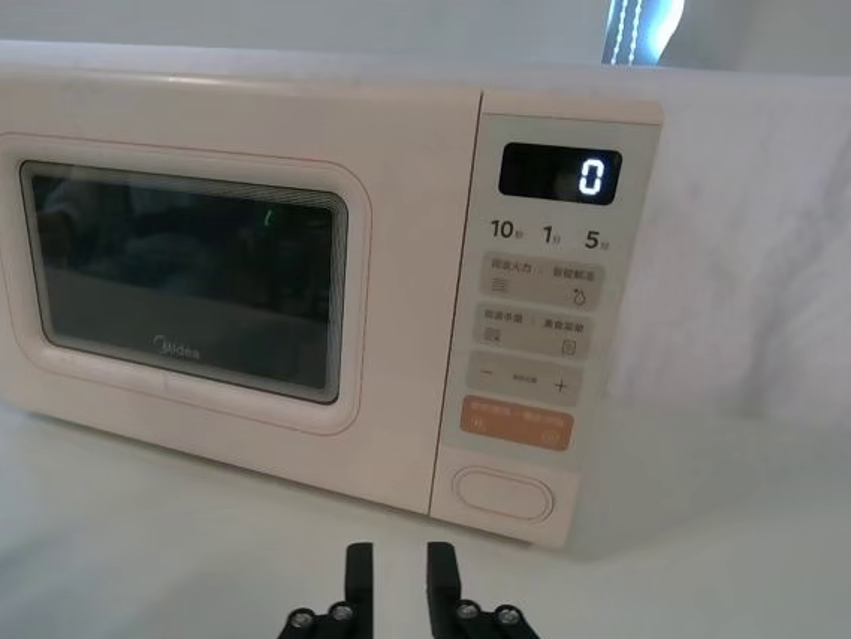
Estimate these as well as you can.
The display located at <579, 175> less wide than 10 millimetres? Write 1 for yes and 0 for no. 0
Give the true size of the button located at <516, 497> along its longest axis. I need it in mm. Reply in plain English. It measures roughly 55 millimetres.
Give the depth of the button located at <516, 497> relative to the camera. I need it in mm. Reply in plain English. 334 millimetres from the camera.
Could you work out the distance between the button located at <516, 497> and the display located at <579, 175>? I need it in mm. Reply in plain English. I get 175 millimetres.
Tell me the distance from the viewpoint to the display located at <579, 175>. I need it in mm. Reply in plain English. That's 267 millimetres.
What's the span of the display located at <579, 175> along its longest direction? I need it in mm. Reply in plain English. 51 millimetres or so.
